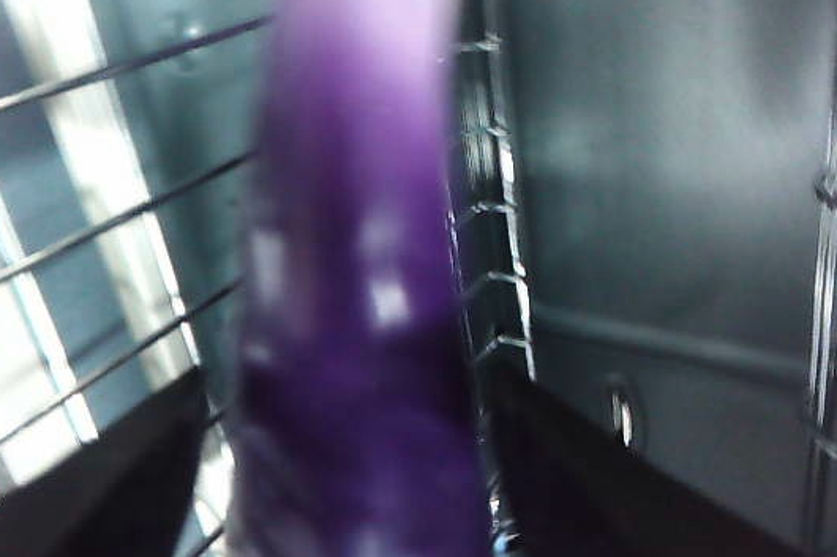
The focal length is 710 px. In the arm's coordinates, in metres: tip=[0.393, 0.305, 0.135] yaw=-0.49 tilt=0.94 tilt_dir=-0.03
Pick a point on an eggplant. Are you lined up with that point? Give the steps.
Eggplant: at (359, 314)
Where the gripper would land, going straight down: (353, 386)
Gap right in the picture ≈ -0.010 m
Gap up in the picture ≈ 0.014 m
Picture right, in the arm's axes = (cos(yaw), sin(yaw)) = (cos(-0.49), sin(-0.49)) = (0.882, -0.471)
Picture up, in the arm's axes = (-sin(yaw), cos(yaw)) = (0.471, 0.882)
Move = gap right × picture right + gap up × picture up = -0.010 × (0.882, -0.471) + 0.014 × (0.471, 0.882) = (-0.002, 0.017) m
Target = tip + move = (0.393, 0.305) + (-0.002, 0.017) = (0.391, 0.322) m
Length of the move = √((-0.002)² + 0.017²) = 0.017 m
Lined up (within 0.02 m)? 0.017 < 0.02, so yes
